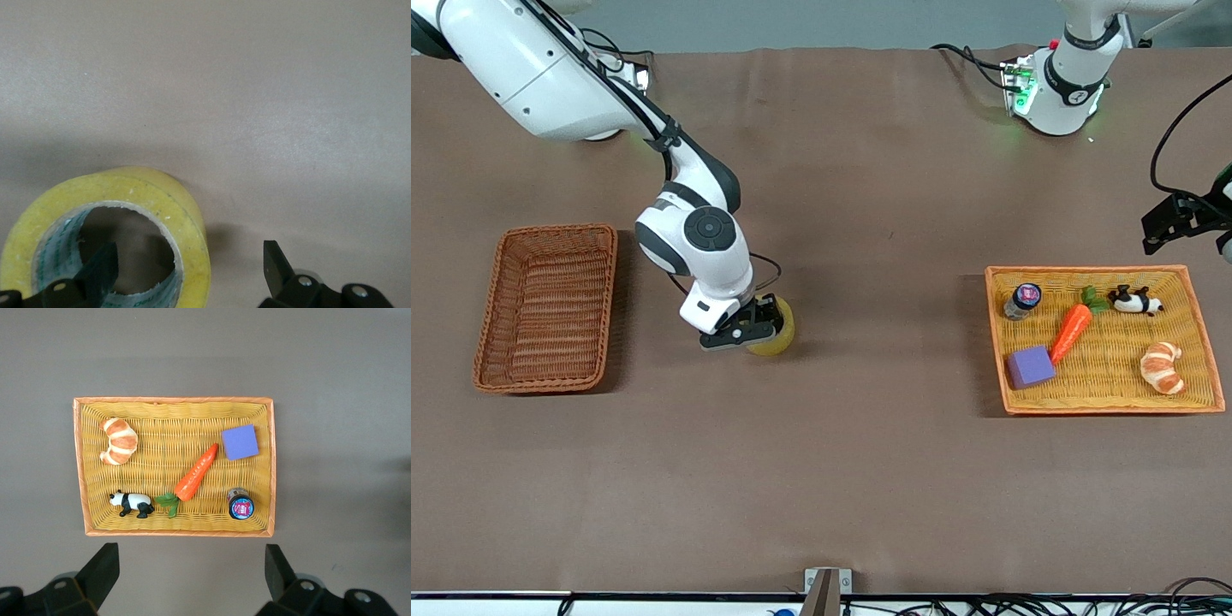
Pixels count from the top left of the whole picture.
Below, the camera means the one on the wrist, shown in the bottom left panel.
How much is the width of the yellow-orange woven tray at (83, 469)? 278 mm
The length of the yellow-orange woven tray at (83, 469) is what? 398 mm
